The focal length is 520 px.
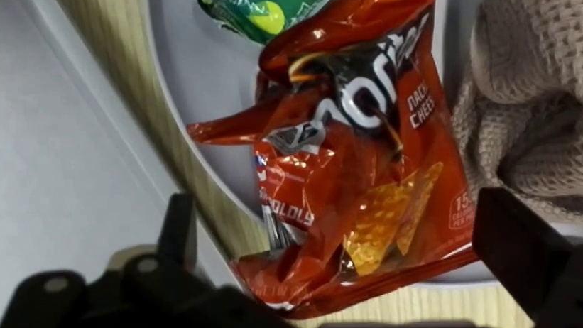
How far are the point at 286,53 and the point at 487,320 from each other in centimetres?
18.4

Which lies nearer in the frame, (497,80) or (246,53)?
(497,80)

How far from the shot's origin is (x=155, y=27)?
21.4cm

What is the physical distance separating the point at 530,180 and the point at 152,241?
0.555 feet

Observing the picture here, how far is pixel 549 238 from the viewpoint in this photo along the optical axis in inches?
5.09

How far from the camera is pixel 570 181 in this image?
19.8 cm

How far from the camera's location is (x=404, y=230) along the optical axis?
0.206 meters

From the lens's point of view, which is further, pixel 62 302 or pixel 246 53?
pixel 246 53

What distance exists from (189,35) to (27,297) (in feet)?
0.495

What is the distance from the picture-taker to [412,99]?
0.625 feet

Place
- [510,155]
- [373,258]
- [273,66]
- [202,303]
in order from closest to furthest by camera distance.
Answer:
[202,303], [273,66], [373,258], [510,155]

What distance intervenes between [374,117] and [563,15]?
7.0cm

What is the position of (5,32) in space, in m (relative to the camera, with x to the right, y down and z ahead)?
(-0.129, -0.060, 0.222)

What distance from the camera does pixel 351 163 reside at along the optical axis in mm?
168

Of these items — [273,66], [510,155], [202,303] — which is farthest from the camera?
[510,155]

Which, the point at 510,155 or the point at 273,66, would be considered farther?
the point at 510,155

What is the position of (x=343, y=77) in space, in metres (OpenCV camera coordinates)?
(0.015, -0.026, 0.160)

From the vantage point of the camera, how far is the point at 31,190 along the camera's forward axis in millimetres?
242

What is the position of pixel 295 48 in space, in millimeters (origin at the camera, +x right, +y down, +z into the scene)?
(1, -38, 169)

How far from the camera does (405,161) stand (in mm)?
188

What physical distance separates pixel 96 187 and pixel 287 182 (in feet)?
0.351

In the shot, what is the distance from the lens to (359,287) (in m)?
0.223

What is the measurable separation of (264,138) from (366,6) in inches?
2.29
